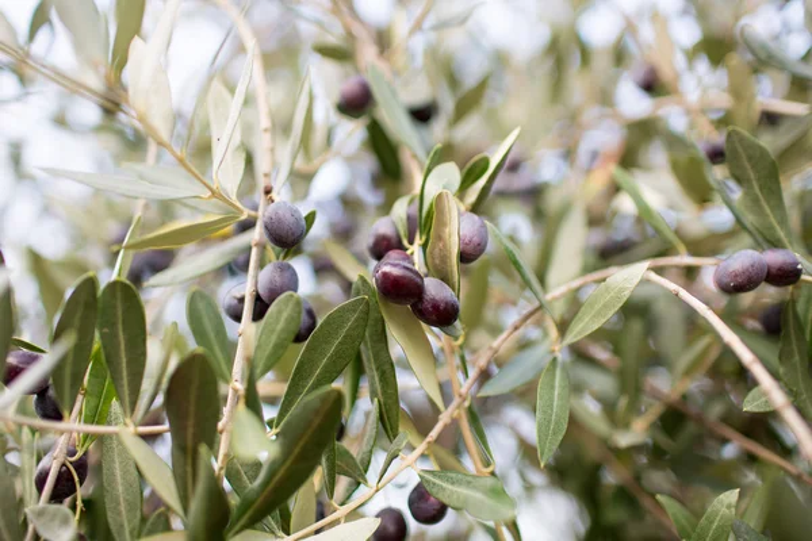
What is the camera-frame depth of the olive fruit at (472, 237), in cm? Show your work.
Opposite edges: (469, 211), (469, 264)
Real span parallel to the image plane ≈ 2.1 cm
Apparent span = 264 − 211 = 53 px
Focal length ≈ 1450 px
Depth = focal length × real span ÷ apparent span = 1450 × 2.1 ÷ 53 = 57.5 cm
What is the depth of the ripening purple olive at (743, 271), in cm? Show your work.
Opposite edges: (713, 272), (767, 272)
Real span parallel to the image plane ≈ 2.1 cm
Apparent span = 767 − 713 = 54 px
Depth = focal length × real span ÷ apparent span = 1450 × 2.1 ÷ 54 = 56.4 cm
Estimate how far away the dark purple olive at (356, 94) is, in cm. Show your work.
Opposite edges: (355, 76), (354, 118)
Real span parallel to the image plane ≈ 2.1 cm
Apparent span = √((355 − 354)² + (118 − 76)²) = 42 px
Depth = focal length × real span ÷ apparent span = 1450 × 2.1 ÷ 42 = 72.5 cm
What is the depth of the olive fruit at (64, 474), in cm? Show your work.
Opposite edges: (55, 444), (55, 503)
Real span parallel to the image plane ≈ 2.2 cm
Apparent span = 503 − 444 = 59 px
Depth = focal length × real span ÷ apparent span = 1450 × 2.2 ÷ 59 = 54.1 cm
